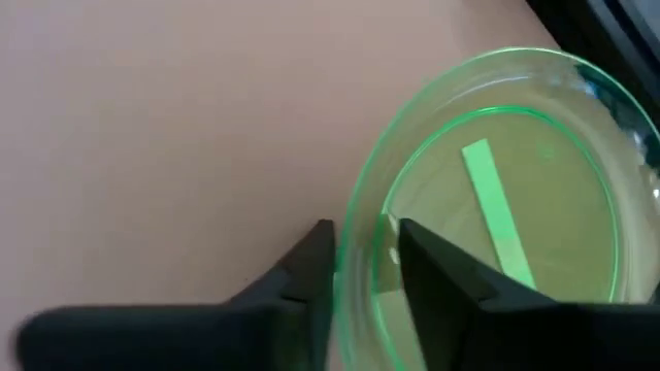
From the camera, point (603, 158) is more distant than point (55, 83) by 70 mm.
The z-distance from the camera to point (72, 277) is 85 mm.
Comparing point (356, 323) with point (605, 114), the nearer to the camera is point (356, 323).
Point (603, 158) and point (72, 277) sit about 209 mm from each other.
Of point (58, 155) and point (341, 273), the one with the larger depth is point (341, 273).
